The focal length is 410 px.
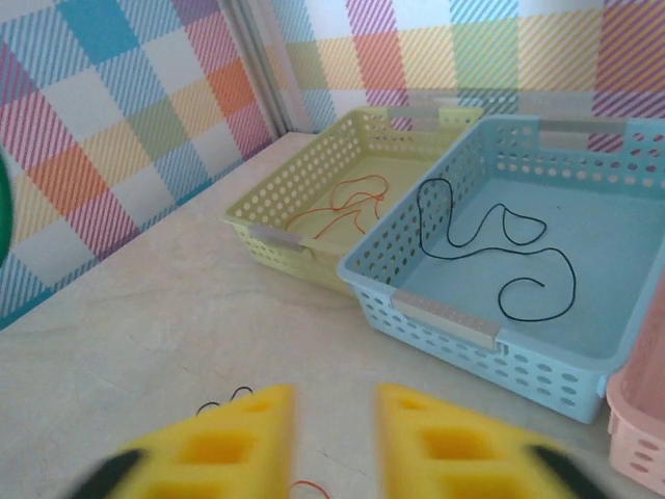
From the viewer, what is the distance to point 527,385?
0.285 m

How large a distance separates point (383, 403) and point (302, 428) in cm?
28.4

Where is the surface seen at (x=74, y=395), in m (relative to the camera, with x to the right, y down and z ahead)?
(-0.279, 0.159, 0.445)

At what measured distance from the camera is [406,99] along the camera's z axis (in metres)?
0.653

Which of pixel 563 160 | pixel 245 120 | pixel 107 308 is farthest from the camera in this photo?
pixel 245 120

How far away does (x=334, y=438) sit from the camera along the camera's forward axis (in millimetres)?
323

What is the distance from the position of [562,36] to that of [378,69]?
274mm

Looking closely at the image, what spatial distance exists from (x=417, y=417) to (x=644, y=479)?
25.6cm

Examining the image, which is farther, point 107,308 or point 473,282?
point 107,308

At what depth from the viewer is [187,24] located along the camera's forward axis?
0.724m

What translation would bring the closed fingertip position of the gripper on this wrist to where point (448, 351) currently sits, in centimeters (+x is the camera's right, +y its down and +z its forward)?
(9.5, 4.5, 23.3)

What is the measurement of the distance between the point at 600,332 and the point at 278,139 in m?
0.685

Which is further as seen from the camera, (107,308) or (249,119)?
(249,119)

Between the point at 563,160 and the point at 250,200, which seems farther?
the point at 250,200

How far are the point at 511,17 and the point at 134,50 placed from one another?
1.895ft

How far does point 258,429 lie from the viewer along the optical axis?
0.070 metres

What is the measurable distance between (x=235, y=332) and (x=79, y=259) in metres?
0.419

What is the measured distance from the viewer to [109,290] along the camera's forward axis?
59.1 centimetres

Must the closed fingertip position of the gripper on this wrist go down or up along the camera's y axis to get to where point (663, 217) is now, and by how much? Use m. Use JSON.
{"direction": "up", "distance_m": 0.067}

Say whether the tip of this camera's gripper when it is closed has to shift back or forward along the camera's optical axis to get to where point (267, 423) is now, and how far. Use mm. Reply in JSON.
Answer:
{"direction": "back", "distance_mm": 21}

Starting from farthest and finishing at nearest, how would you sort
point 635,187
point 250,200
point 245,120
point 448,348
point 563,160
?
1. point 245,120
2. point 250,200
3. point 563,160
4. point 635,187
5. point 448,348

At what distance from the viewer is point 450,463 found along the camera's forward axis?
60 mm

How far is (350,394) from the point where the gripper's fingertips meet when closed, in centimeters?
27.1

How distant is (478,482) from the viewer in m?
0.058

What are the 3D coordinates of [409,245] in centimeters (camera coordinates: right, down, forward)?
(8.4, -0.5, 42.0)

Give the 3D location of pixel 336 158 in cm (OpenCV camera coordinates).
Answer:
(1.3, -13.8, 61.1)

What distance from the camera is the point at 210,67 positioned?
0.774 m
